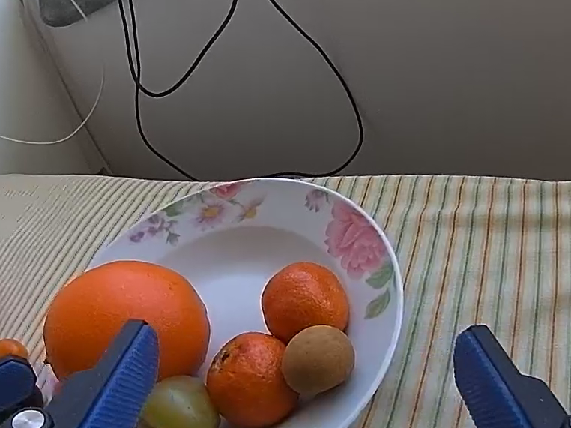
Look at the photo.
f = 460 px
- If you nudge a selection box from the brown kiwi-like fruit at (318, 357) to the big orange at (89, 310) on this image using arrow keys, do you press right or left?
A: right
B: left
- B
- From the middle of the image, which direction, right or left, should a sideways sweep go so that it meets the big orange at (89, 310) on its way to the border?
A: left
B: right
- A
